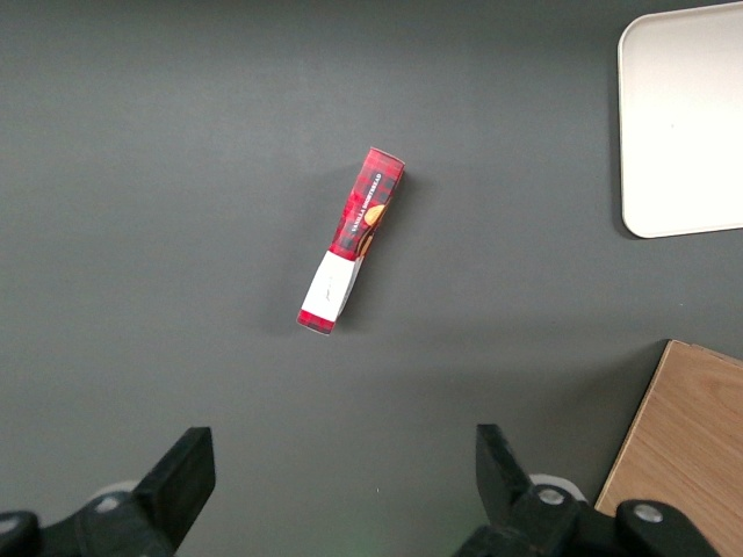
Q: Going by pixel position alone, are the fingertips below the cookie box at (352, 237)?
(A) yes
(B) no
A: A
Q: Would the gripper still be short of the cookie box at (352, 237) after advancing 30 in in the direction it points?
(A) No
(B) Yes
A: A
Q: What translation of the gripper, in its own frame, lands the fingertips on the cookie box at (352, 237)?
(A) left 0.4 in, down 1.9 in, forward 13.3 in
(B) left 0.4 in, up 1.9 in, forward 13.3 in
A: B
